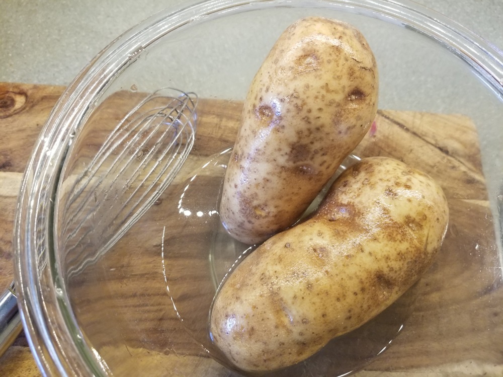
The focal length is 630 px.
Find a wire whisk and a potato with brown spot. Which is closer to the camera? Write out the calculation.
Wire whisk: at (126, 175), depth: about 38.6 cm
Potato with brown spot: at (331, 266), depth: about 30.8 cm
Comparison: 30.8 < 38.6
Closer: potato with brown spot
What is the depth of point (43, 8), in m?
0.500
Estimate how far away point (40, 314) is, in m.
0.300
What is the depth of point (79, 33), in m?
0.491
